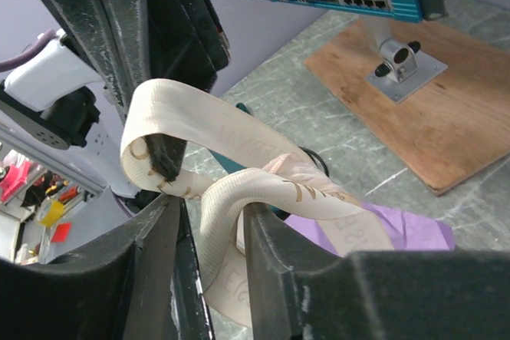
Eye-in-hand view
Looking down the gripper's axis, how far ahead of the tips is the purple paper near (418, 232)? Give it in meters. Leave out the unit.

0.114

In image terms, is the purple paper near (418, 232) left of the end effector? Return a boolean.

false

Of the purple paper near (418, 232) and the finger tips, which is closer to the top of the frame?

the finger tips

